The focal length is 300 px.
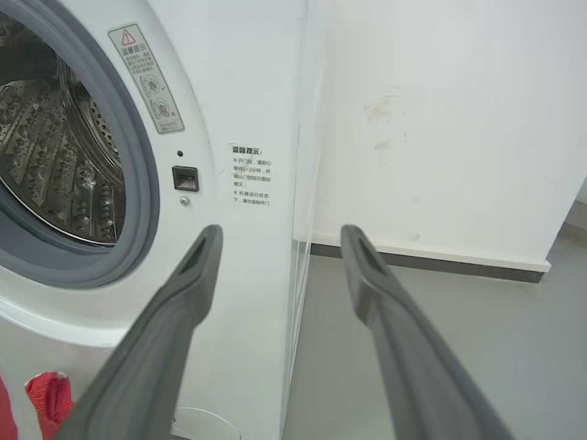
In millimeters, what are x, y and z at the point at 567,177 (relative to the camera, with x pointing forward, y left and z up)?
(782, -703, 109)

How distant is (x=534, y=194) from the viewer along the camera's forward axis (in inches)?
31.93

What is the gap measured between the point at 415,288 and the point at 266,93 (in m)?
0.823

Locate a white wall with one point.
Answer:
(438, 122)

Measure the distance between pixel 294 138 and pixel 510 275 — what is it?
38.67 inches

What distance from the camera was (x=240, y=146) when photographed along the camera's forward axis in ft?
0.730

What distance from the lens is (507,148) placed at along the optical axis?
2.528ft

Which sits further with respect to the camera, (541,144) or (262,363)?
(541,144)

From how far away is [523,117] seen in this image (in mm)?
736

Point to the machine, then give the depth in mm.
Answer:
[242, 91], 204 mm

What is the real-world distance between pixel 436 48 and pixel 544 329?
0.739m

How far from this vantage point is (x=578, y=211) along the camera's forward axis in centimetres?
122.3

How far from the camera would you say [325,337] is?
0.721 meters

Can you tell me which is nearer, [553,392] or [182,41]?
[182,41]

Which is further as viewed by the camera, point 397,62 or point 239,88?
point 397,62

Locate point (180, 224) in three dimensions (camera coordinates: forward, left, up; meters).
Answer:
(0.292, 0.112, -0.004)

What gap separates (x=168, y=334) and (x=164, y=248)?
0.265m

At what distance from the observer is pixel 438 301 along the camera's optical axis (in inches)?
33.12

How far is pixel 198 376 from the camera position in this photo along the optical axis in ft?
1.248
